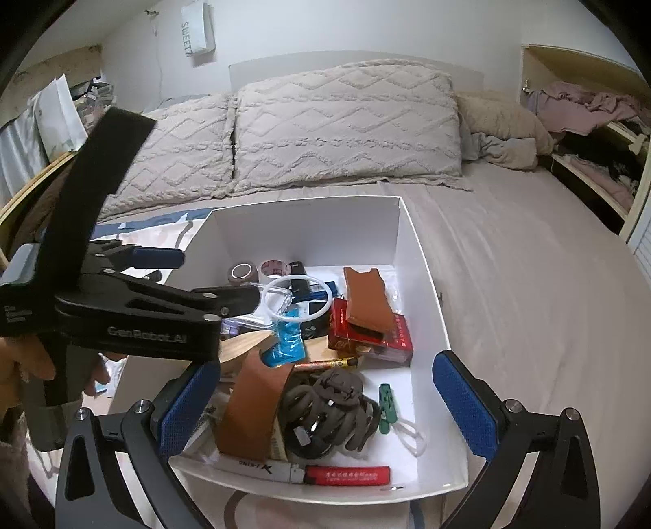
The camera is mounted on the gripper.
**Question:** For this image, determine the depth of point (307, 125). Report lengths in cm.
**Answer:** 58.3 cm

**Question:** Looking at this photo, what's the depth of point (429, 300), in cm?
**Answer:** 19.7 cm

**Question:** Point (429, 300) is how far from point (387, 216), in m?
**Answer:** 0.153 m

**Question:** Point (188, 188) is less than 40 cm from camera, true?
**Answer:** no

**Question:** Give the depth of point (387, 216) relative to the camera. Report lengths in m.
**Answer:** 0.313 m

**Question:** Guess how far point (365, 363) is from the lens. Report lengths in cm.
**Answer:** 26.7 cm

